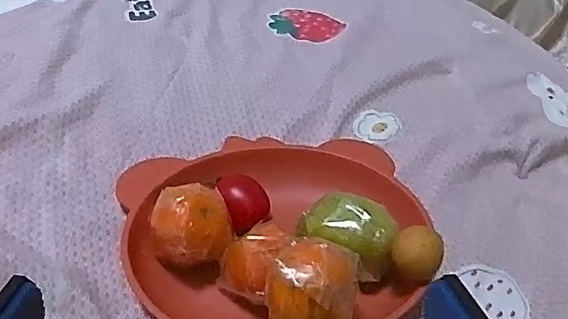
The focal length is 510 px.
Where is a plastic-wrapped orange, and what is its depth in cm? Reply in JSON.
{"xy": [191, 223], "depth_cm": 23.3}
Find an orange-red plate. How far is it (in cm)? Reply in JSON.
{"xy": [187, 302], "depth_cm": 23.3}
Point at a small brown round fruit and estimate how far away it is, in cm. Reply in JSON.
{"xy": [417, 249], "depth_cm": 21.5}
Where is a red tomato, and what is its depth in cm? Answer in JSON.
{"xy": [247, 201], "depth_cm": 26.6}
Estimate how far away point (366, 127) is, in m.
0.335
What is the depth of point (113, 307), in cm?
22.1
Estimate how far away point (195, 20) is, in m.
0.418
